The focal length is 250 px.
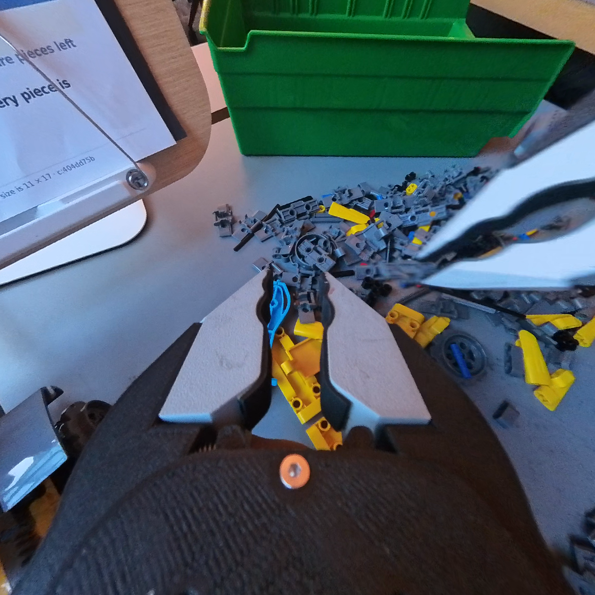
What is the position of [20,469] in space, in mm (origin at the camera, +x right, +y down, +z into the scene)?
(-111, 69, 100)

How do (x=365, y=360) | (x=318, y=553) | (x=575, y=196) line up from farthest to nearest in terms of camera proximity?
(x=575, y=196), (x=365, y=360), (x=318, y=553)

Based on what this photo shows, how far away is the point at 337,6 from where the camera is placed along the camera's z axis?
302 millimetres

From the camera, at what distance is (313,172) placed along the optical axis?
267 mm

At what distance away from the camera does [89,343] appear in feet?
0.600

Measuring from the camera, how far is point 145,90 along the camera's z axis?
0.490 ft

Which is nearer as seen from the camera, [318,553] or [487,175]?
[318,553]

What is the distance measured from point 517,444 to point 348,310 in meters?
0.167

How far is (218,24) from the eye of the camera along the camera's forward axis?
0.703ft

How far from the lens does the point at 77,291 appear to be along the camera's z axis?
0.200 meters

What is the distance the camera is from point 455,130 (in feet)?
0.827

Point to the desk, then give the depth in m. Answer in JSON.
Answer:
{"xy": [112, 306], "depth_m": 0.196}

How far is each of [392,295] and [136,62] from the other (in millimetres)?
228

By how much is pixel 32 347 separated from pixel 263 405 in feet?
0.686

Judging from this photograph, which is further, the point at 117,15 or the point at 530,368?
the point at 530,368

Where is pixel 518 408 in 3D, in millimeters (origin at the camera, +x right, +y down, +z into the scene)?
(154, 77, 174)

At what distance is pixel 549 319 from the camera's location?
0.196 meters
